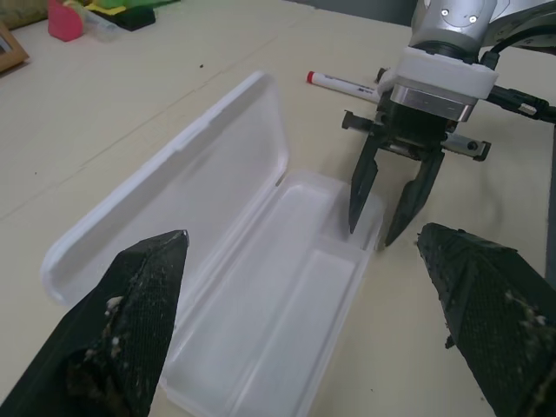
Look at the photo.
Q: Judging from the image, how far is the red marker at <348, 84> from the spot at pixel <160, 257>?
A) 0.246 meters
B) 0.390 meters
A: B
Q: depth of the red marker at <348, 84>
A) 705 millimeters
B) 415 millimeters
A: B
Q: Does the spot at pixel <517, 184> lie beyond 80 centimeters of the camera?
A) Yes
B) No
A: B
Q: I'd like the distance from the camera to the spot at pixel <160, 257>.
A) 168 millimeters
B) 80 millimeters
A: B
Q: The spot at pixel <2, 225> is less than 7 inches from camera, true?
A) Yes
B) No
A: B
